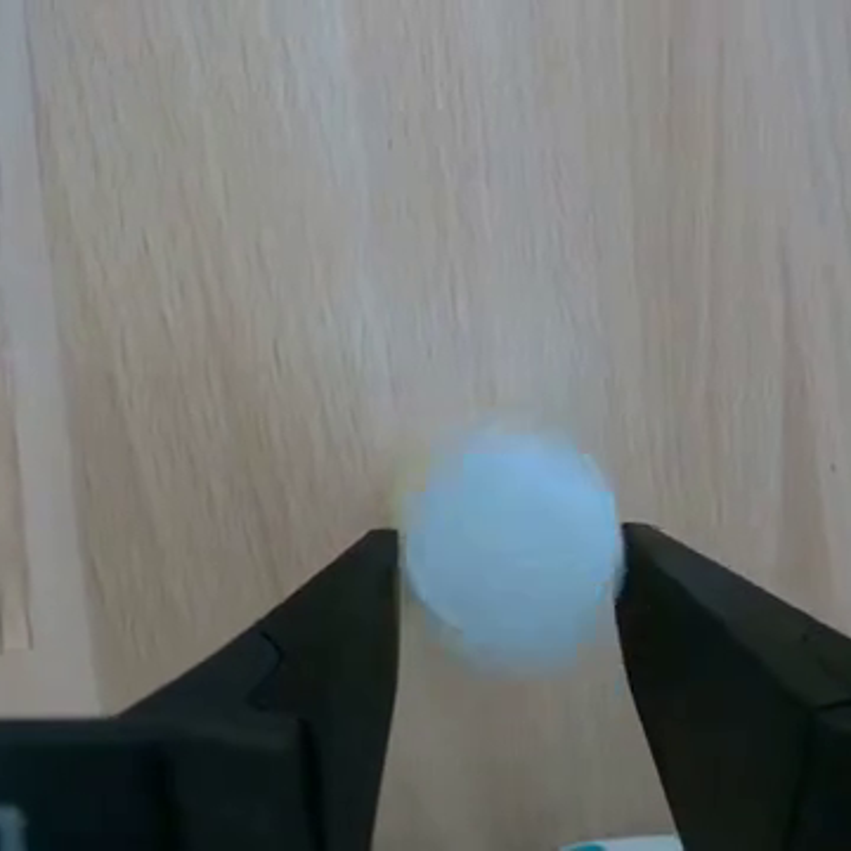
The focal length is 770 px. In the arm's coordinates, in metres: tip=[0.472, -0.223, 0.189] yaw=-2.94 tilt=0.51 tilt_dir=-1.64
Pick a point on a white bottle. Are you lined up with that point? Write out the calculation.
White bottle: pixel (514, 549)
Going straight down, the gripper lands at: (506, 561)
Error right in the image: about -0.005 m
Error up in the image: about 0.002 m
Image right, in the arm's axes = (cos(yaw), sin(yaw)) = (cos(-2.94), sin(-2.94)) = (-0.980, -0.200)
Image up, in the arm's axes = (-sin(yaw), cos(yaw)) = (0.200, -0.980)
Move = error right * image right + error up * image up = -0.005 * (-0.980, -0.200) + 0.002 * (0.200, -0.980) = (0.005, -0.001) m
Target = tip + move = (0.472, -0.223) + (0.005, -0.001) = (0.477, -0.224) m
Distance to move = sqrt(0.005^2 + (-0.001)^2) = 0.005 m
Lined up (within 0.02 m)? 0.005 < 0.02, so yes
